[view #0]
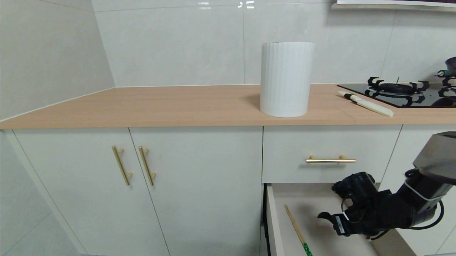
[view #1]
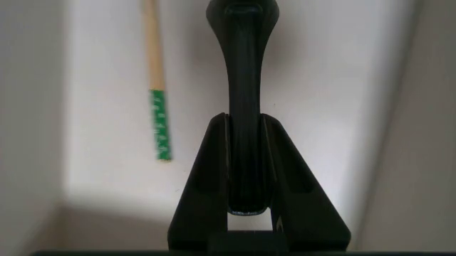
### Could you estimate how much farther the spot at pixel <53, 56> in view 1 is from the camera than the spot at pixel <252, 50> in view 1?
9.5 cm.

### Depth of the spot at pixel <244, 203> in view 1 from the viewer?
11.0 cm.

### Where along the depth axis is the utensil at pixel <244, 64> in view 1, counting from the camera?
12.2 cm.

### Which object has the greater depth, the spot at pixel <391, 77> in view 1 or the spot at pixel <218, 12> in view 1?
The spot at pixel <391, 77> in view 1.

